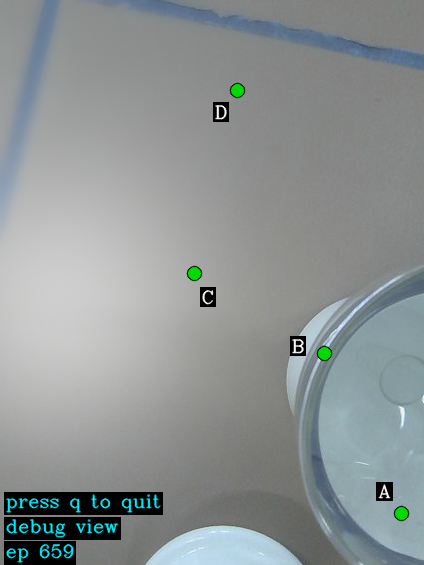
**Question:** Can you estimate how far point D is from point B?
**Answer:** About 16.8cm.

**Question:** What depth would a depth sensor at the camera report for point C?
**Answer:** 26.1cm.

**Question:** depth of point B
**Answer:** It's about 17.7cm away.

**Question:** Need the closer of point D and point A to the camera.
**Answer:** That's point A.

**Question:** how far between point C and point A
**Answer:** Just about 15.4cm.

